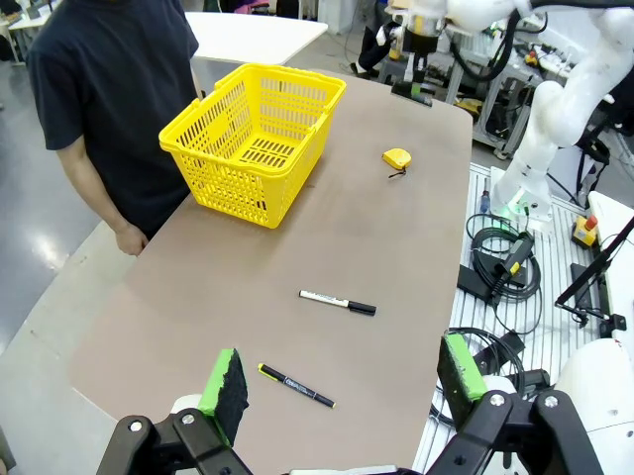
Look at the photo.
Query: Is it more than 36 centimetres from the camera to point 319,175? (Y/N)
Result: Y
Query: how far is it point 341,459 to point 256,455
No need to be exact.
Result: approx. 13 centimetres
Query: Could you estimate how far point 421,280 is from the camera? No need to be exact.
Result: approx. 66 centimetres
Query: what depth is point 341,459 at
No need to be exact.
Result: approx. 46 centimetres
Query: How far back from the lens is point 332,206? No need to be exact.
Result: approx. 76 centimetres
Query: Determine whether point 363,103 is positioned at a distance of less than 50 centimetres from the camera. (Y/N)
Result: N
